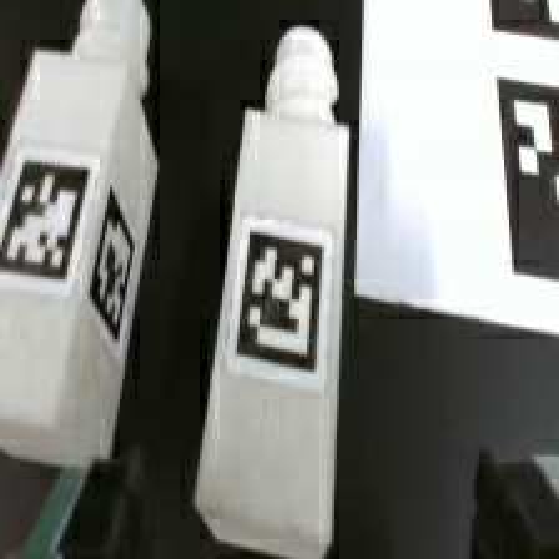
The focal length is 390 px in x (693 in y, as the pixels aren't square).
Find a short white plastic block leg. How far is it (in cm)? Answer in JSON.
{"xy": [265, 475], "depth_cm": 8.7}
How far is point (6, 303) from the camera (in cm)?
9.9
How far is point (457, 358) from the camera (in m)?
0.12
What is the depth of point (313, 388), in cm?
9.1
